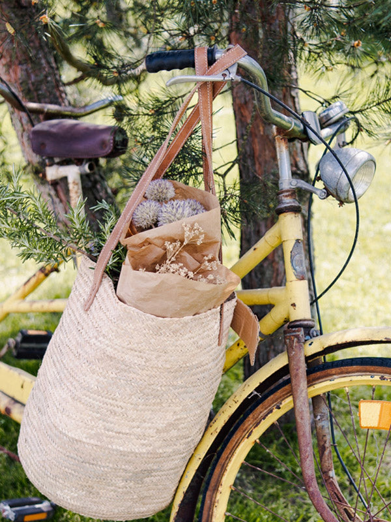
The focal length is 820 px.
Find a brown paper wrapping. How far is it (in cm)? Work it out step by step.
Location: (192, 256)
Endpoints: (145, 312), (217, 199)
Apparent span = √((217 - 145)² + (312 - 199)²) = 134 px
Physical span ≈ 21.7 cm
Distance = focal length × physical span / apparent span = 820 × 21.7 / 134 = 132.8 cm
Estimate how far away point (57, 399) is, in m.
1.467
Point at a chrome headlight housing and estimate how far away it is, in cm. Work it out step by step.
Location: (354, 171)
Endpoints: (323, 182), (375, 161)
Apparent span = √((375 - 323)² + (182 - 161)²) = 56 px
Physical span ≈ 9.8 cm
Distance = focal length × physical span / apparent span = 820 × 9.8 / 56 = 143.5 cm
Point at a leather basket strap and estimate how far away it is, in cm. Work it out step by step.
Location: (156, 166)
Endpoints: (84, 307), (236, 45)
Apparent span = √((236 - 84)² + (307 - 45)²) = 303 px
Physical span ≈ 51.1 cm
Distance = focal length × physical span / apparent span = 820 × 51.1 / 303 = 138.3 cm
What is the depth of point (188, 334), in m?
1.385
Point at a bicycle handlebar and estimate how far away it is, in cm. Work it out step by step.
Location: (244, 64)
Endpoints: (150, 53), (307, 136)
Apparent span = √((307 - 150)² + (136 - 53)²) = 178 px
Physical span ≈ 30.1 cm
Distance = focal length × physical span / apparent span = 820 × 30.1 / 178 = 138.7 cm
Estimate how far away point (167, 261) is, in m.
1.348
